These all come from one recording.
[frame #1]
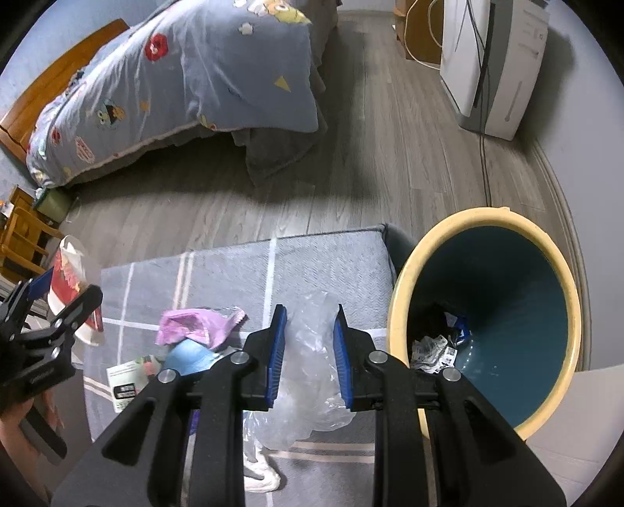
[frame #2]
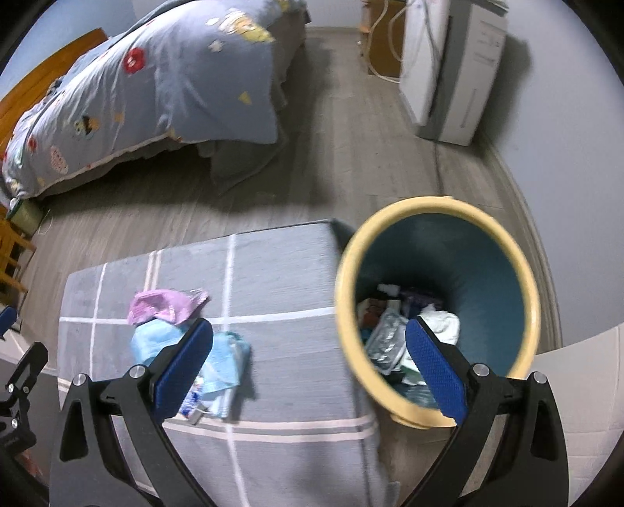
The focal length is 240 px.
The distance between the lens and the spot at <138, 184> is 736 mm.
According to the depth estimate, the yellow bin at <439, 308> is 389 mm from the camera.
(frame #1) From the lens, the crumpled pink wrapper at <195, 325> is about 235 mm away.
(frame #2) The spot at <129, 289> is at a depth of 280 mm.
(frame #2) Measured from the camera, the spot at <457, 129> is 662 mm away.
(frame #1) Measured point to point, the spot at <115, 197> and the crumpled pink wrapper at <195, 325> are 1019 mm apart.
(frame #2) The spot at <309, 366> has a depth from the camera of 222 mm.
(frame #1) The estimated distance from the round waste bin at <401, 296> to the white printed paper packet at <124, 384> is 366 mm.
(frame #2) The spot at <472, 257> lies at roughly 295 mm from the camera.
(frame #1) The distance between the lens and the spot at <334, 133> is 680 mm.
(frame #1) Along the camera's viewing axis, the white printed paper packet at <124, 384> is 223 mm out.
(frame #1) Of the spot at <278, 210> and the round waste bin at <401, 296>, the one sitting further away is the spot at <278, 210>.
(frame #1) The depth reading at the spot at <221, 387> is 63 mm.
